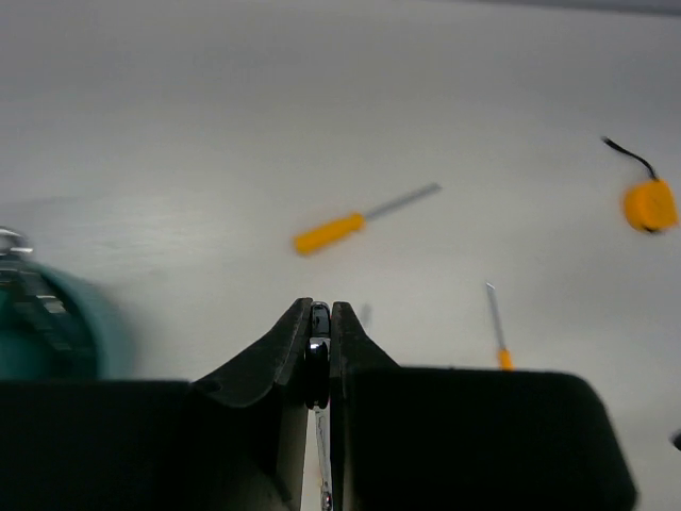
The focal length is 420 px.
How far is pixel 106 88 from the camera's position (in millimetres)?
346

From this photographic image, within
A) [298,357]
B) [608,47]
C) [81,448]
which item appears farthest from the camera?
[608,47]

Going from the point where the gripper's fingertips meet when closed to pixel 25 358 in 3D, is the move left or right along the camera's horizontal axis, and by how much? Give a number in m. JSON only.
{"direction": "left", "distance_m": 0.175}

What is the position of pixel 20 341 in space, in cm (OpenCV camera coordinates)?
(-18.2, 4.6, 23.7)

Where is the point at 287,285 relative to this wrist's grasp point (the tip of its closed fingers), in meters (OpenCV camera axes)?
(-0.037, 0.004, 0.217)

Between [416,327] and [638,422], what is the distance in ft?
0.92

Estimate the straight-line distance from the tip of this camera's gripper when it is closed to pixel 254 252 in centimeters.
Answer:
22.4

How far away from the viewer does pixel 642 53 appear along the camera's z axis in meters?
0.52

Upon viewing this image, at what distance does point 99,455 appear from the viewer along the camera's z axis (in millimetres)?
30

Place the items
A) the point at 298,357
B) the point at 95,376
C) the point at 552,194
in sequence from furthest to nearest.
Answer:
the point at 552,194, the point at 95,376, the point at 298,357

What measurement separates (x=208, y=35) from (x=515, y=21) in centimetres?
34.3

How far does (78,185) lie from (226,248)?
127mm

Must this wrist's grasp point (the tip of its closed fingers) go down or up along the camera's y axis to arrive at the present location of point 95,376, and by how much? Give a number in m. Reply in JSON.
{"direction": "down", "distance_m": 0.053}

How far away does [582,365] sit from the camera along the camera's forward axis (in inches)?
17.18

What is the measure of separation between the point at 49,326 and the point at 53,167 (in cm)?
15.5

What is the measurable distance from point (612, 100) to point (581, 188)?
128mm

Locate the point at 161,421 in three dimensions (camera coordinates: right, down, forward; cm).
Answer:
(-1.5, 1.4, 3.6)

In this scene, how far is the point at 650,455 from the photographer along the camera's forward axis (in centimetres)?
44.2

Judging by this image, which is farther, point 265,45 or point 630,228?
point 630,228

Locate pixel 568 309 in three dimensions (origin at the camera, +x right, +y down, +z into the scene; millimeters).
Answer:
(248, 50, 440)

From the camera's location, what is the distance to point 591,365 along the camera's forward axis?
43.9 cm

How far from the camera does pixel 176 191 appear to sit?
351 millimetres

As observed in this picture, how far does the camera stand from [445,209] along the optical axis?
41.7cm

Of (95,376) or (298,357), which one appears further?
(95,376)

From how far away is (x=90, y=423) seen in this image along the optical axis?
1.24 inches

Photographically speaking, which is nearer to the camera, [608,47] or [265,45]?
[265,45]

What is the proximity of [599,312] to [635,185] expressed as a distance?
163 mm
